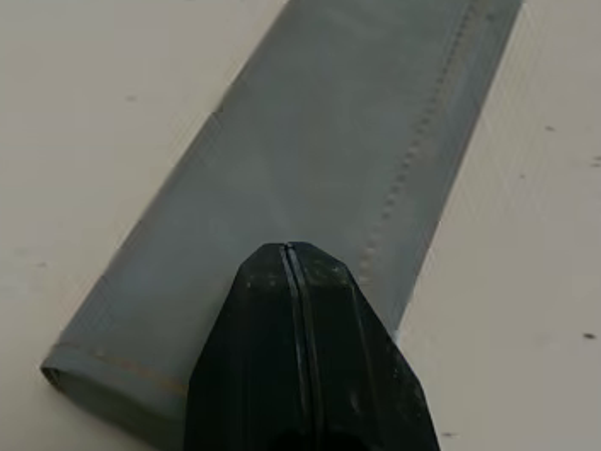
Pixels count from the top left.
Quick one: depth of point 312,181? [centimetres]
14
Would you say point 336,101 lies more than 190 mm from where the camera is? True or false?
false
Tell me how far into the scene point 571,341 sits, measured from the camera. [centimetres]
14
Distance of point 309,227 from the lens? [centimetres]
13
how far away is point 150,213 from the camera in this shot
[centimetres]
13
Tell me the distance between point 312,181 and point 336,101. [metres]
0.02
